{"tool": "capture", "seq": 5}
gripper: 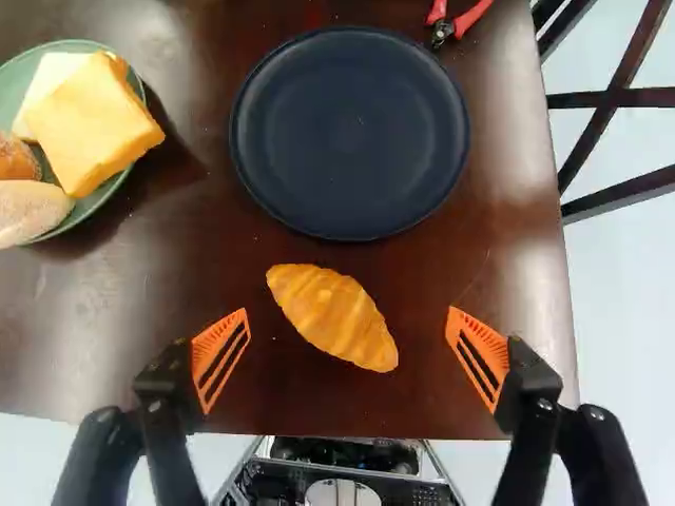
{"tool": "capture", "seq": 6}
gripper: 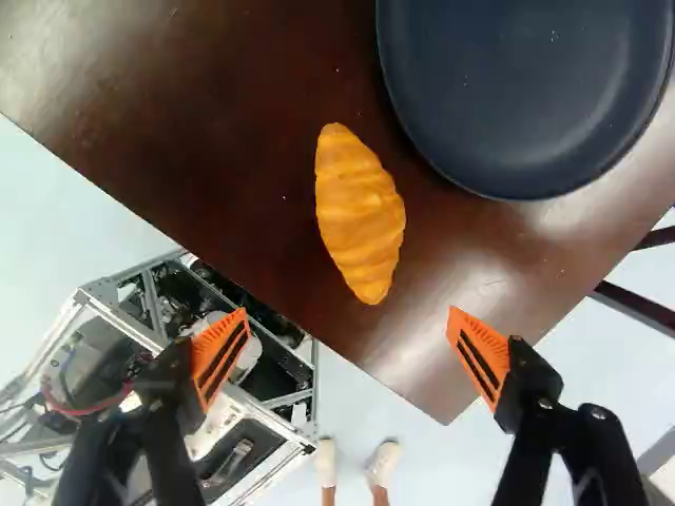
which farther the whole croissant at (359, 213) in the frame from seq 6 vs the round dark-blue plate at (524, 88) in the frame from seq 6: the round dark-blue plate
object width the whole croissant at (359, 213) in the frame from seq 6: 68mm
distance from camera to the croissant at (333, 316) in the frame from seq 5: 212mm
